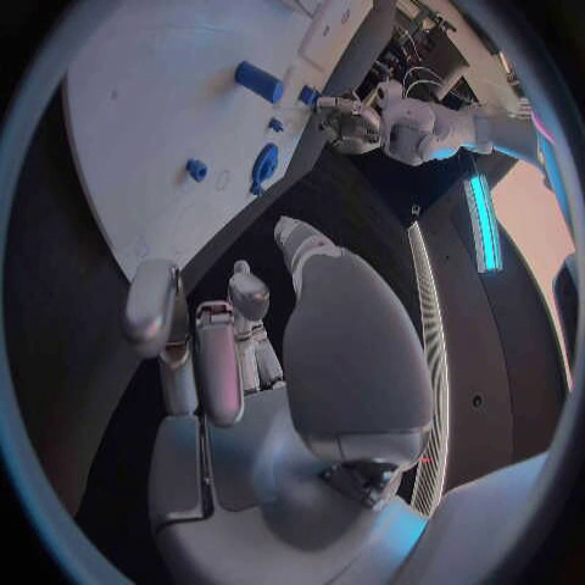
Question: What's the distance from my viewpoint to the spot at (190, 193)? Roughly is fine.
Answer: It's 14 centimetres away.

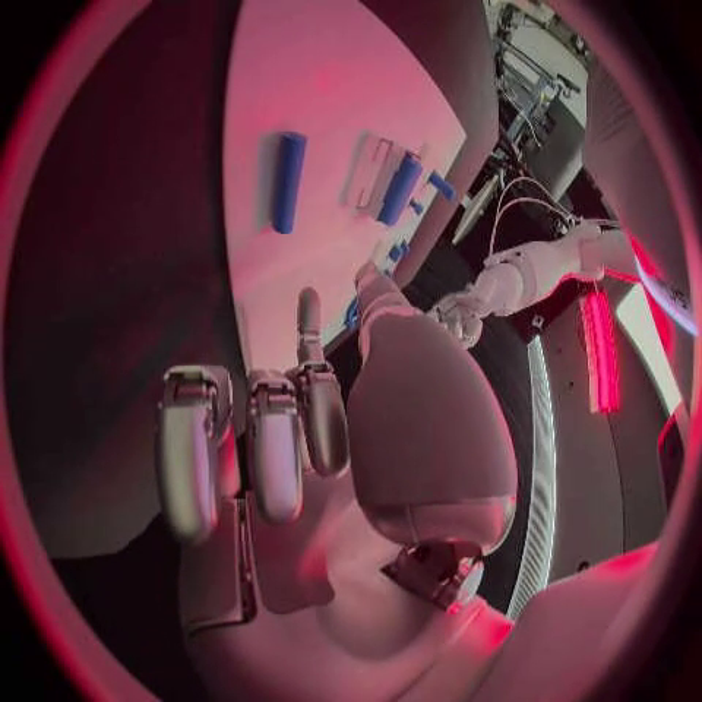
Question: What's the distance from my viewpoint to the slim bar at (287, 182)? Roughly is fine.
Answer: It's 9 centimetres away.

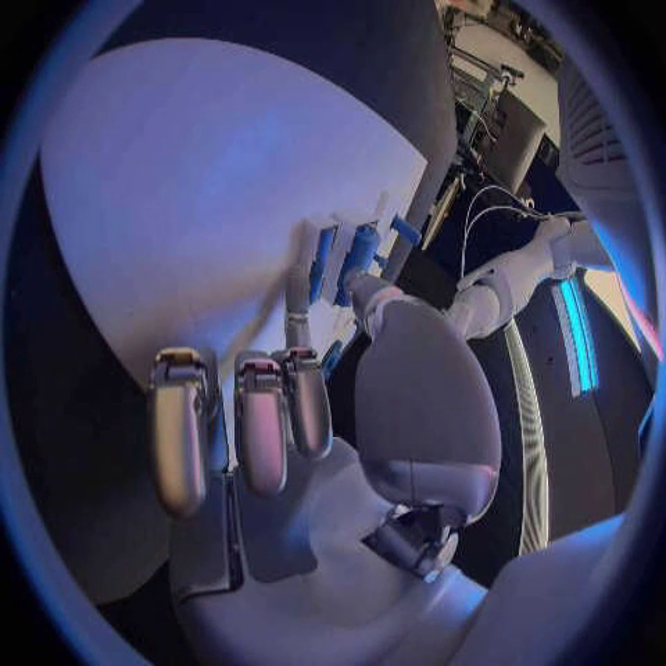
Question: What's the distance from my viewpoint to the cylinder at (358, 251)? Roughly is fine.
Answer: It's 13 centimetres away.

